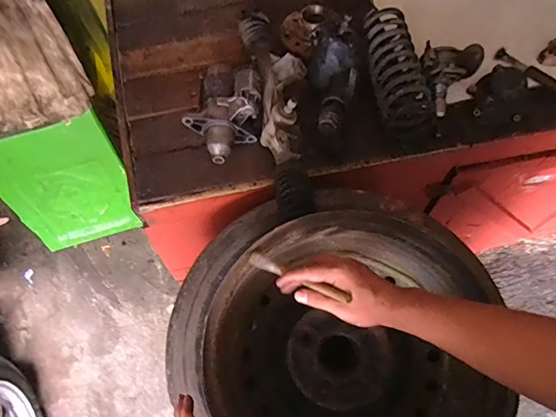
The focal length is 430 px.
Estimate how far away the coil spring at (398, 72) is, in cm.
83.1
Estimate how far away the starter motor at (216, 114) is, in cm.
81.6
